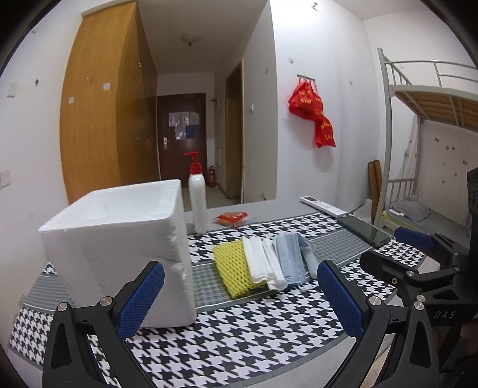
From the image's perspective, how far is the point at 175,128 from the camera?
3.393 m

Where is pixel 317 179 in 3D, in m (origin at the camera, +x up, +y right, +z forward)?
(0.271, 0.732, 1.632)

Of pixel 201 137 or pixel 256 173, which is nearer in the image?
pixel 256 173

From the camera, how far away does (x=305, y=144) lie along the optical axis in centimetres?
147.3

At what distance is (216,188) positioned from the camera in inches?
149.06

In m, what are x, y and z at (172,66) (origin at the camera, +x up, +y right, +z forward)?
(2.703, -1.294, 2.548)

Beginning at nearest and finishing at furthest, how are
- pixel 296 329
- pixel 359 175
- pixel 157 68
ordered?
pixel 296 329 → pixel 359 175 → pixel 157 68

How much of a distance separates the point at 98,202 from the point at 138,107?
2081 millimetres

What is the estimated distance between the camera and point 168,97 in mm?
3107

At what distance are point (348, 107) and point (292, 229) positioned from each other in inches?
71.62

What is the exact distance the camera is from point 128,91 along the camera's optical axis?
123.1 centimetres

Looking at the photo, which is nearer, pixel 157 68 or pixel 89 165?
pixel 89 165

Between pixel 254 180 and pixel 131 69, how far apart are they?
5.902 ft

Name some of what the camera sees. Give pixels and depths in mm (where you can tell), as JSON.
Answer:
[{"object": "yellow foam net", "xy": [234, 267]}, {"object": "houndstooth cloth", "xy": [239, 321], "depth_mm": 214}, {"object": "white foam box", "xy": [119, 239], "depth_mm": 140}, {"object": "blue face mask", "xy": [291, 256], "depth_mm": 282}]

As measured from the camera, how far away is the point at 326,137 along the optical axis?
1.417 metres

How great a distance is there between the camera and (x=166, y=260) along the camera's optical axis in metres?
0.163

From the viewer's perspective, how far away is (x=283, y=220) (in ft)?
1.699

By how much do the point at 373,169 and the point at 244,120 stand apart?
173.1 centimetres
